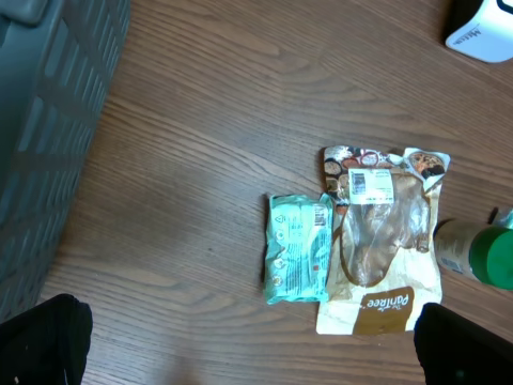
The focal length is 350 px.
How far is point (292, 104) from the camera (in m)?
0.397
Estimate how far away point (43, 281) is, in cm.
31.8
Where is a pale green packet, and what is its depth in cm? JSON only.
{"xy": [300, 214], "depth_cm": 38.1}
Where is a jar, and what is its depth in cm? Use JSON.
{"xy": [486, 251], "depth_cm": 36.4}
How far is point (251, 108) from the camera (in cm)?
38.9
